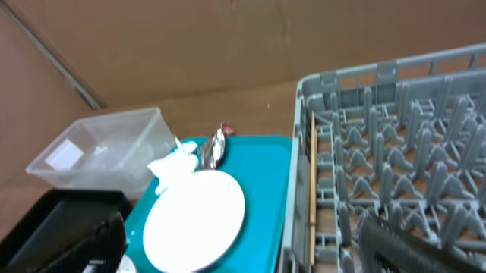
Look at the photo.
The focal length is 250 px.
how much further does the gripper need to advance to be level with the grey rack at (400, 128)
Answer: approximately 31.3 centimeters
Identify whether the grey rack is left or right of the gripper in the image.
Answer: right
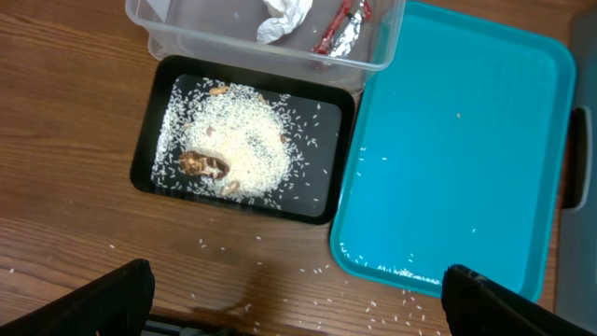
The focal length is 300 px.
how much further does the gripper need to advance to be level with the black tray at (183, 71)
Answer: approximately 37.4 centimeters
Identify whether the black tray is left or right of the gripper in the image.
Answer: left
